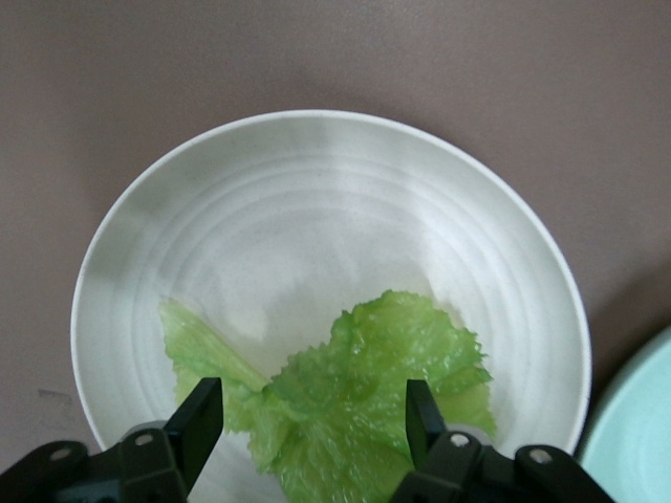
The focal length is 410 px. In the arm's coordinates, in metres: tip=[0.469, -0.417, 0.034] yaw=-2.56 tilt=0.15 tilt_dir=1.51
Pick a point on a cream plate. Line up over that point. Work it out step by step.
Cream plate: at (280, 219)
Where the gripper would land: (316, 396)
Gap right in the picture: about -0.018 m
Gap up in the picture: about 0.073 m
Picture right, in the arm's axes = (cos(yaw), sin(yaw)) = (cos(-2.56), sin(-2.56)) = (-0.836, -0.549)
Picture up, in the arm's axes = (-sin(yaw), cos(yaw)) = (0.549, -0.836)
Move = gap right * picture right + gap up * picture up = -0.018 * (-0.836, -0.549) + 0.073 * (0.549, -0.836) = (0.055, -0.051) m
Target = tip + move = (0.469, -0.417) + (0.055, -0.051) = (0.524, -0.468) m
Length of the move = sqrt(0.055^2 + (-0.051)^2) = 0.075 m
Lined up to begin with (within 0.02 m)? 0.075 >= 0.02, so no
